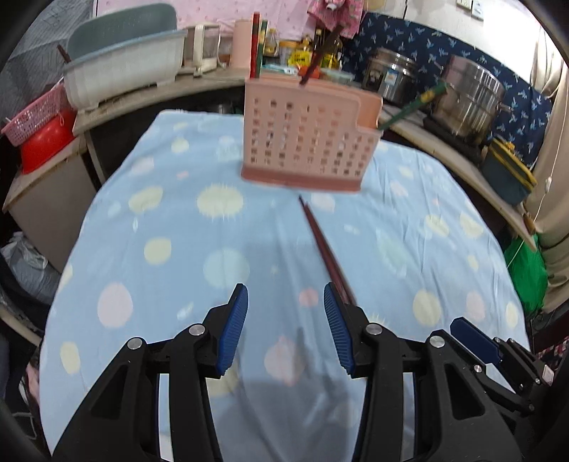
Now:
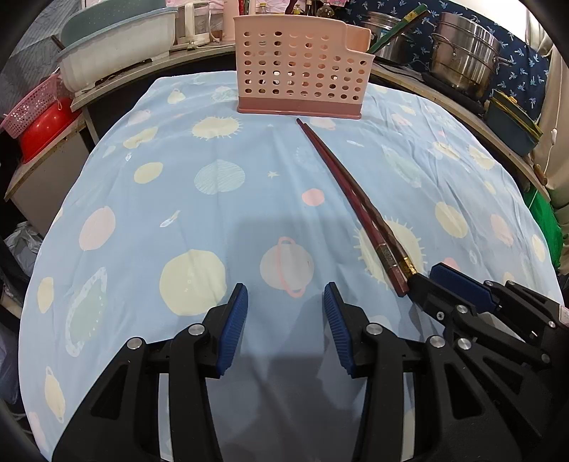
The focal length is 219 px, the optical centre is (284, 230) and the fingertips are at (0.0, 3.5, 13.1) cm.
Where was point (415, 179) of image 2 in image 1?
[401, 268]
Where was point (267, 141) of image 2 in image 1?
[270, 228]
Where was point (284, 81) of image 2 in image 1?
[290, 154]
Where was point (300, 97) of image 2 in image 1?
[304, 171]
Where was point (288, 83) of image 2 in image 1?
[294, 157]
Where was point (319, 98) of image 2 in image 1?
[322, 173]
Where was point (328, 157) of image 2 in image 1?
[325, 248]
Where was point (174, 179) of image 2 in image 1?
[184, 266]
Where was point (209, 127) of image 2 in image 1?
[214, 200]
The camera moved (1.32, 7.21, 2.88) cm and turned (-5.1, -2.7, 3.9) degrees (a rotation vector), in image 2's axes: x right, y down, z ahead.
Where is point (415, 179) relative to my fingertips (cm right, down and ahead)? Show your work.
Match in image 1: (401, 268)
Lens distortion: too large to triangulate
Depth ~ 20.7 cm
Right of the camera ~ 14.5 cm
Down from the camera ~ -5.7 cm
Offset = (right, down, depth) - fingertips = (14.5, -5.7, 20.7) - (0.0, 3.5, 13.1) = (14.5, -9.2, 7.6) cm
Between the fingers? no
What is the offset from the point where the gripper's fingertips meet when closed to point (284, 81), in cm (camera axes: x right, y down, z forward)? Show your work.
Match in image 1: (290, 154)
Lens distortion: too large to triangulate
Depth ~ 24.0 cm
Right of the camera ~ 0.0 cm
Down from the camera ~ -19.7 cm
Offset = (right, down, depth) - fingertips = (0.0, -19.7, 24.0) - (0.0, 3.5, 13.1) = (0.0, -23.2, 10.9) cm
Between the fingers? no
